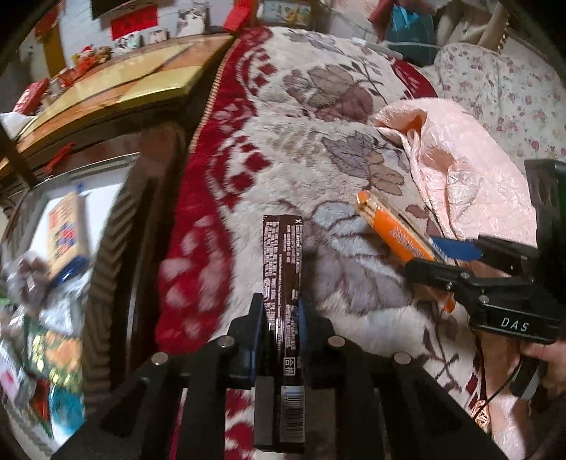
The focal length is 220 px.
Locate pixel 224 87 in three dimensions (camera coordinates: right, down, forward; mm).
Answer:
(-101, -285, 312)

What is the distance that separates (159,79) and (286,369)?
1.904 feet

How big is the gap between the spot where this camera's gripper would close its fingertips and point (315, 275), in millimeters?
47

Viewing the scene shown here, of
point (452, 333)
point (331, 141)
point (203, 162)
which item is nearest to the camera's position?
point (452, 333)

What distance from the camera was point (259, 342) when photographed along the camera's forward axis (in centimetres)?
8.6

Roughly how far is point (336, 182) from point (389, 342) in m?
0.175

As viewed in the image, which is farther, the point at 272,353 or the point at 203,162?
the point at 203,162

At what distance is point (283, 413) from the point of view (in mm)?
86

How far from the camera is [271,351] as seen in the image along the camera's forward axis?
102 millimetres

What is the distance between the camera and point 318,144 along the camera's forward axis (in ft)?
0.864

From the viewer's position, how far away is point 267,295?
115mm

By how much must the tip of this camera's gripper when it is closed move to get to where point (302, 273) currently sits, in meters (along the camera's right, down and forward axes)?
(0.018, -0.012, 0.038)

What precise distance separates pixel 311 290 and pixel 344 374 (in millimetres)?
98

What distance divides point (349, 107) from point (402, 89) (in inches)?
5.78

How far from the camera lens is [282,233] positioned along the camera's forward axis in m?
0.133

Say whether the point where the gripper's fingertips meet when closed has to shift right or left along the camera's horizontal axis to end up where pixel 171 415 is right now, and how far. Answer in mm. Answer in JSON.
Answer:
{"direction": "left", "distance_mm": 35}

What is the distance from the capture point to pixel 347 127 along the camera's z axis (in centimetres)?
29.3

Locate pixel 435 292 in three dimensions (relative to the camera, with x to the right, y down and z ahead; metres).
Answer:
(0.121, 0.038, 0.134)

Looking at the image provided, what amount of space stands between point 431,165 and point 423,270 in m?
0.218

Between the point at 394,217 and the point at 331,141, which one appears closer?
the point at 394,217

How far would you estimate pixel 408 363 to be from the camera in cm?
6.0

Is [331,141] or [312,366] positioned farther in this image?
[331,141]

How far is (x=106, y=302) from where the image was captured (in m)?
0.123

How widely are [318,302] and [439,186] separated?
0.251 meters

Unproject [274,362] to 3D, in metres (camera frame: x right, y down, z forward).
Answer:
(-0.003, 0.060, 0.099)

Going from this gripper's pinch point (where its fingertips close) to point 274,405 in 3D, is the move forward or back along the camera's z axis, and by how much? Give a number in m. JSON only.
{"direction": "back", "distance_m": 0.044}

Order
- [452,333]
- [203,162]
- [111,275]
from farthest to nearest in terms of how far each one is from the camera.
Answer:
1. [203,162]
2. [452,333]
3. [111,275]
